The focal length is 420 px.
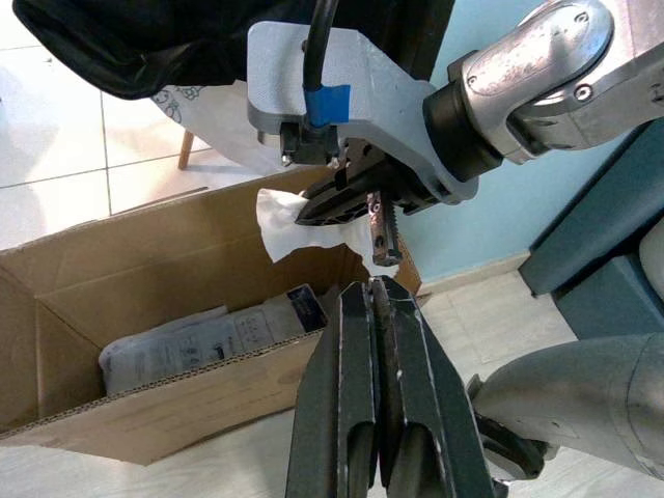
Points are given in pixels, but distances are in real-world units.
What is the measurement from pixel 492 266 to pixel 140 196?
780 millimetres

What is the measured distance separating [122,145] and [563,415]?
1028 mm

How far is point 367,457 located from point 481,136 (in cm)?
16.4

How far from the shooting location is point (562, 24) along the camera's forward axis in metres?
0.163

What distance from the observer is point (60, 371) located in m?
0.502

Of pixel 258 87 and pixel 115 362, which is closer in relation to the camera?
pixel 258 87

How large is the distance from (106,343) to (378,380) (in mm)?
629

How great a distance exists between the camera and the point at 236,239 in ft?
1.746

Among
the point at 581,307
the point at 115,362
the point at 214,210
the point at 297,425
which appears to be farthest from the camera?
the point at 581,307

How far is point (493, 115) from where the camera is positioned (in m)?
0.183

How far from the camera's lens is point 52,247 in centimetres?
42.9

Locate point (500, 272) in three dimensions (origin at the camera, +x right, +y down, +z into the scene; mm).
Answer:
(367, 54, 940)

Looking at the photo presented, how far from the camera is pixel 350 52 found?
0.173 m

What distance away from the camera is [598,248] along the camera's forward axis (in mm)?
805

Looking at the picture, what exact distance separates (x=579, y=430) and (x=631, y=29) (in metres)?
0.296

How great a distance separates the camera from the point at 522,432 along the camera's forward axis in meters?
0.402

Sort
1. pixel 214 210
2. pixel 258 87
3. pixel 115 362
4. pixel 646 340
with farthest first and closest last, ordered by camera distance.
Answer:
pixel 115 362 → pixel 214 210 → pixel 646 340 → pixel 258 87

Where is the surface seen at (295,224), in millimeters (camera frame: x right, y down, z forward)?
(-26, -16, 285)

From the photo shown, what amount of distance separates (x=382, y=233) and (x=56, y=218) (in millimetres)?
922

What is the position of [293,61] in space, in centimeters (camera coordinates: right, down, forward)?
(-1.5, -6.9, 15.8)

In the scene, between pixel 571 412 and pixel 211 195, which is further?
pixel 211 195

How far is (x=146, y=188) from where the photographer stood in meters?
0.962
